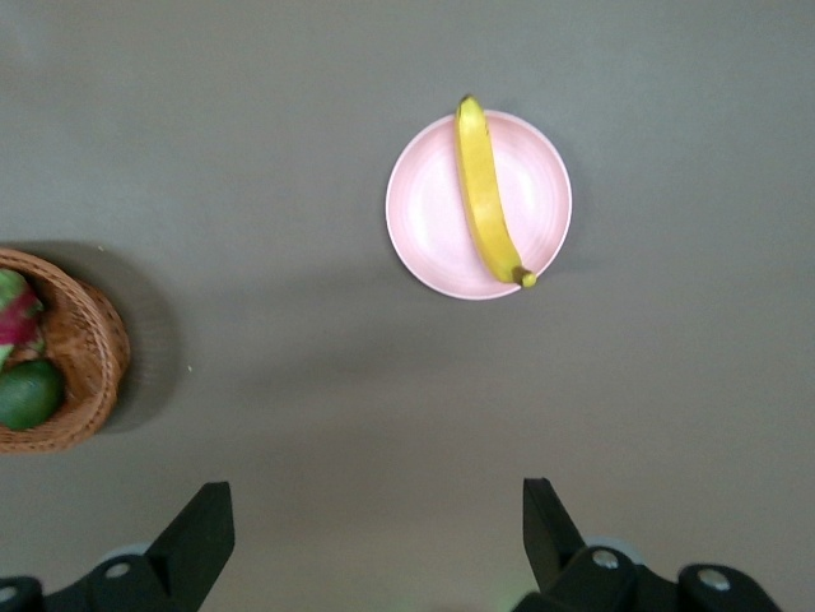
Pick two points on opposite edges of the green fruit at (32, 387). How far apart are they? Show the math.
Physical size: about 7.7 cm
Opposite edges: (32, 361), (32, 426)
Size in the image = 426 - 361 = 65 px
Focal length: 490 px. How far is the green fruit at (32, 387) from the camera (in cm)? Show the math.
Distance = focal length * physical size / size in the image = 490 * 7.7 / 65 = 58.0 cm
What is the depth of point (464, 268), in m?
0.55
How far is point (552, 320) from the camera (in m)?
0.56
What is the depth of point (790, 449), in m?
0.58
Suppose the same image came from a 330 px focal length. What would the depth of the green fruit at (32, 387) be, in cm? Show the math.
Distance = focal length * physical size / size in the image = 330 * 7.7 / 65 = 39.1 cm
